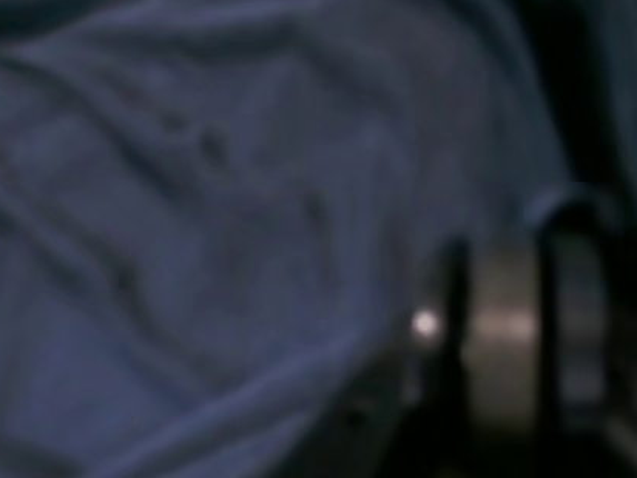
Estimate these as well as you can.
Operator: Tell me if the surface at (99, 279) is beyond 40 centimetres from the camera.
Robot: No.
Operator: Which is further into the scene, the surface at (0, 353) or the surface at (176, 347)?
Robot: That would be the surface at (0, 353).
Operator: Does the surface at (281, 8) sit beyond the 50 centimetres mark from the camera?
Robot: No.
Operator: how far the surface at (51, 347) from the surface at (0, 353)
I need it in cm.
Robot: Around 2.8 centimetres, point to point.
